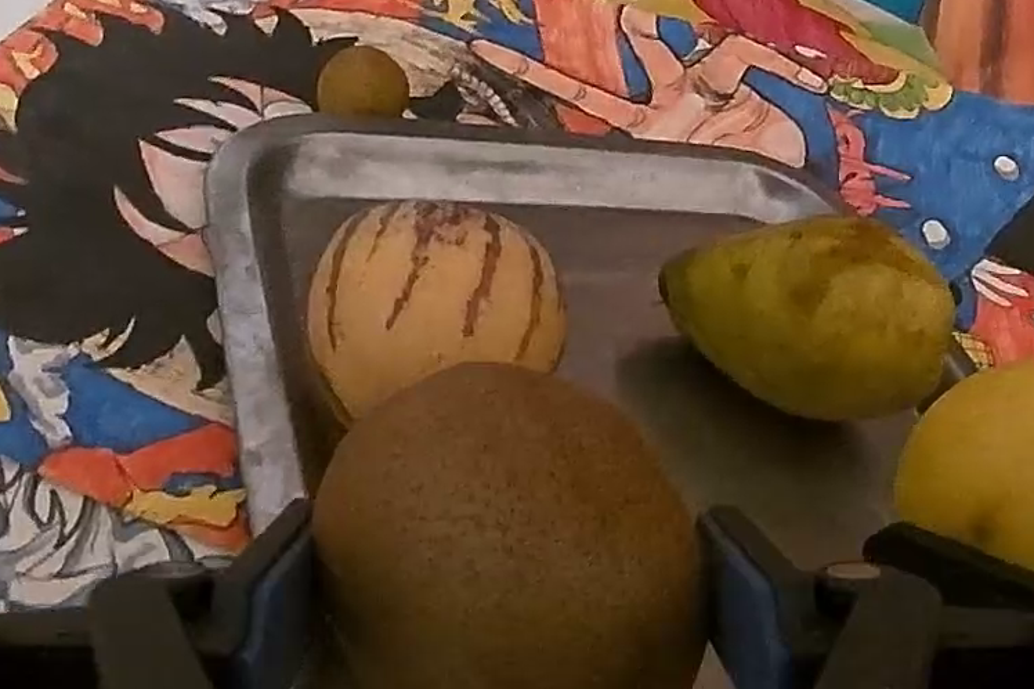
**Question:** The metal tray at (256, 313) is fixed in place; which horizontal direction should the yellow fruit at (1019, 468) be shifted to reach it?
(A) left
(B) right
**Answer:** (A)

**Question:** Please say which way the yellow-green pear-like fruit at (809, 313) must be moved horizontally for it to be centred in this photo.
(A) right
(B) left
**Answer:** (B)

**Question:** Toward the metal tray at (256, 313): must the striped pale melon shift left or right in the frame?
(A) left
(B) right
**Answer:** (A)

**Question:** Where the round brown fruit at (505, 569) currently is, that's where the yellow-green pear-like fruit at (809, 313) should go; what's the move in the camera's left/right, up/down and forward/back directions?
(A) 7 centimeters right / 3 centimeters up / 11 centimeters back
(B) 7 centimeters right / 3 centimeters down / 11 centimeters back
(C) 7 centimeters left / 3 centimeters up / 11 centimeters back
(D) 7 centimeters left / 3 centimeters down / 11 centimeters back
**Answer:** (D)

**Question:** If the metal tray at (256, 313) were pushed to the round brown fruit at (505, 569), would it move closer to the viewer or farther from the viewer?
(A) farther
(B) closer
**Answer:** (B)

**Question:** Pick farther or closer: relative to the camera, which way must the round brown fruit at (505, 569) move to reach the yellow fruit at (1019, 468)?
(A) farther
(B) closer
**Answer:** (A)

